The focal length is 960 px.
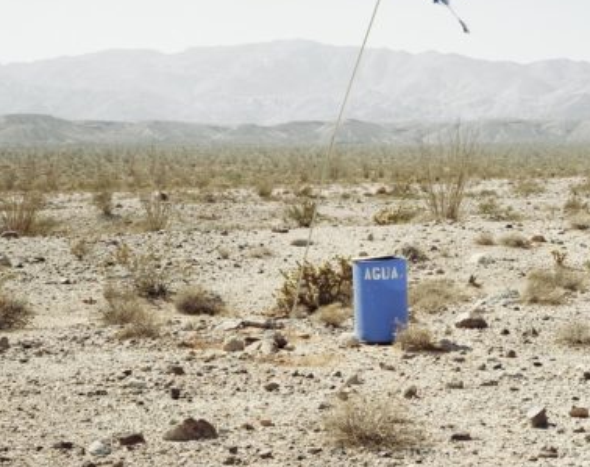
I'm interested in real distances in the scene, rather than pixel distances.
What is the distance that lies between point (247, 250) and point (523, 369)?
869cm

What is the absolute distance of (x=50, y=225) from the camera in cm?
2204

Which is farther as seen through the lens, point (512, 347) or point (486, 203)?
point (486, 203)

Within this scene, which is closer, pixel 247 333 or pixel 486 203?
pixel 247 333

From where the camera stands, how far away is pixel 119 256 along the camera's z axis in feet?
52.5

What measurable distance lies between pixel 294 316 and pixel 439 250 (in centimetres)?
468

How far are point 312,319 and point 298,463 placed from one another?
5179 mm

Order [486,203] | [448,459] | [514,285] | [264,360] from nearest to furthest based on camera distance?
1. [448,459]
2. [264,360]
3. [514,285]
4. [486,203]

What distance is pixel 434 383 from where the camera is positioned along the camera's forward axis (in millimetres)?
9156

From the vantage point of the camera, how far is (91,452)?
295 inches

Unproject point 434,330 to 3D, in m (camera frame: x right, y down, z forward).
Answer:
(1.66, 1.15, 11.42)

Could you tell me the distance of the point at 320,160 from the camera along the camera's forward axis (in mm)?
59620

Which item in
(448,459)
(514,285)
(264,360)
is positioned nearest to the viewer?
(448,459)

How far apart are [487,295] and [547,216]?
10.5 meters

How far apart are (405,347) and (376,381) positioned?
117cm

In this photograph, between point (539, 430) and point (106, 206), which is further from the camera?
point (106, 206)

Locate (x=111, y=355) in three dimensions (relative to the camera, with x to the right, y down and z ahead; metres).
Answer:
(-1.95, 1.30, 10.74)

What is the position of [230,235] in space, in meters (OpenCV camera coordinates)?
(-1.29, 0.02, 19.78)

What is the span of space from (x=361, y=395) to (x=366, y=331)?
107 inches

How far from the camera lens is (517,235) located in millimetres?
17867

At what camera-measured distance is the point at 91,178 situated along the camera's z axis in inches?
1618

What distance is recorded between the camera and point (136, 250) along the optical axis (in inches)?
702

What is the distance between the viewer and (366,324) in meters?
10.9
